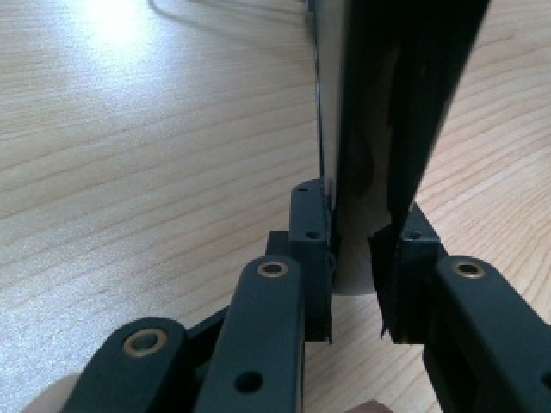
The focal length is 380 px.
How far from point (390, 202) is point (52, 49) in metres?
0.13

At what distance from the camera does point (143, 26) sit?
15.4 cm

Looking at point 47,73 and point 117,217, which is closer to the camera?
point 117,217

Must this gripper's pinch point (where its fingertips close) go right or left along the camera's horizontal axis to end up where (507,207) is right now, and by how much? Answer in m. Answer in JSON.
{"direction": "right", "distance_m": 0.076}

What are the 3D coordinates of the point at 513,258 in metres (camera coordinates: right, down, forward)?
(0.090, 0.020, 0.133)

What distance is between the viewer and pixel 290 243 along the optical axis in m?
0.08

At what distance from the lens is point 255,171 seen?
12.9cm

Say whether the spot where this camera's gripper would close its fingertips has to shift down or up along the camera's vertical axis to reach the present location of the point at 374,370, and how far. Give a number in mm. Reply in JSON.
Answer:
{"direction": "down", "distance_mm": 44}

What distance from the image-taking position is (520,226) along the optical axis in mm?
143

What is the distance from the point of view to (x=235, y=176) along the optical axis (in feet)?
0.41

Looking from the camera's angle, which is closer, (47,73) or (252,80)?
(47,73)

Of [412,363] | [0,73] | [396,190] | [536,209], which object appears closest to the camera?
[396,190]

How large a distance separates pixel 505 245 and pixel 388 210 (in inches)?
3.91

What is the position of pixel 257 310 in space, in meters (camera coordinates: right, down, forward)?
(-0.003, 0.017, 0.062)

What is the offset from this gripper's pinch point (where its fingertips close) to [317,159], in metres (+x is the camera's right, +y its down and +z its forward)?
(-0.004, -0.020, 0.028)

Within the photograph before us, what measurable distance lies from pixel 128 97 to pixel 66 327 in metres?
0.08

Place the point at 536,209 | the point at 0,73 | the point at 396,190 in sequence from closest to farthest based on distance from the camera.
the point at 396,190, the point at 0,73, the point at 536,209

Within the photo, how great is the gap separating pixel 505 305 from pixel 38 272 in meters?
0.10

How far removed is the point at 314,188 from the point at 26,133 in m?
0.09

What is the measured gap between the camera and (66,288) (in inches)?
3.87

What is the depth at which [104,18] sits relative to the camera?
0.497 ft

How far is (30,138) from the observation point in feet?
0.39

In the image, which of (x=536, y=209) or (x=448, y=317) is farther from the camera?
(x=536, y=209)

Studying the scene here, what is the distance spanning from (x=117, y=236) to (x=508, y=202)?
148 millimetres

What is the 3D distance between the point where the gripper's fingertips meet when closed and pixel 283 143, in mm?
42

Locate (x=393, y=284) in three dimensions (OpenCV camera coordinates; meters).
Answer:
(0.025, 0.017, 0.077)

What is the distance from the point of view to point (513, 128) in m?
0.18
